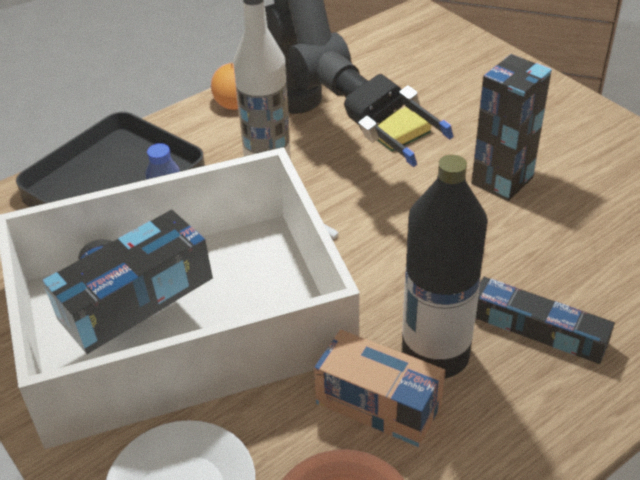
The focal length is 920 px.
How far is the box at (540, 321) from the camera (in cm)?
120.5
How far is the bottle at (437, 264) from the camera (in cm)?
104.1
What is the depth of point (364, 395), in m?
1.059
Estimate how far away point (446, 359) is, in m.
1.118
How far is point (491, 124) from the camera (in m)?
1.316
